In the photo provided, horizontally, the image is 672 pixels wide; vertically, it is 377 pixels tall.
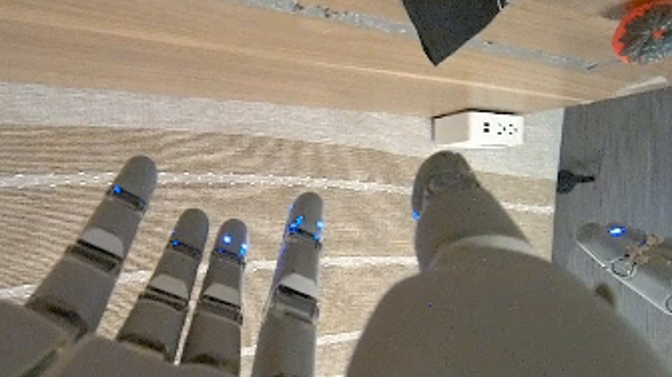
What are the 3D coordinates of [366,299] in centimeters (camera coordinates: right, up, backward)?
(4.5, -16.5, -70.6)

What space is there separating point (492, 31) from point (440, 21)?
0.469 ft

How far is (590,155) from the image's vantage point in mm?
1967

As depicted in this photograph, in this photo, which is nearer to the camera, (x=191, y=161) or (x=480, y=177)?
(x=191, y=161)

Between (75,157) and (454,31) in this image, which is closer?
(454,31)

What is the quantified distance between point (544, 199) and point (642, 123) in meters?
1.13

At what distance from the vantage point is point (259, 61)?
1.448 feet

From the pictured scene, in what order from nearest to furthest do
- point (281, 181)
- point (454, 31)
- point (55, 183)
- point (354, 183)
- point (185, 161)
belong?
1. point (454, 31)
2. point (55, 183)
3. point (185, 161)
4. point (281, 181)
5. point (354, 183)

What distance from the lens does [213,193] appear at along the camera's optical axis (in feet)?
1.84

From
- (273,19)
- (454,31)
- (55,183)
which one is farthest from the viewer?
(55,183)

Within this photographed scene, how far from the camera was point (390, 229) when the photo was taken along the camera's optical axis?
74.2 cm

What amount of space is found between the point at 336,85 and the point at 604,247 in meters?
0.33

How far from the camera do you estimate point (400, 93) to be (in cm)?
61.7

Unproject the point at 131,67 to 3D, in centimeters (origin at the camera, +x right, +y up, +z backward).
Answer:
(-19.8, 10.7, -42.3)

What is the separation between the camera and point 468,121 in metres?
0.76

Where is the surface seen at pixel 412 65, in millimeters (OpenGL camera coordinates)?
(73, 113, -496)

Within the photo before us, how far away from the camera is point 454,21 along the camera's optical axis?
0.988 ft

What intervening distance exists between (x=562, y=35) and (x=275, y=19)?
25.9cm

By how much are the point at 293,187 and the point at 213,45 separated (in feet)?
0.90

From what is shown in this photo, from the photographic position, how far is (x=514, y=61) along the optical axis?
20.17 inches

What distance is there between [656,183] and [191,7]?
191.4 cm

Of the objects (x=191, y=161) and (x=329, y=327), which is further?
(x=329, y=327)

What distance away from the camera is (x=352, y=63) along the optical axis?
47.3 centimetres
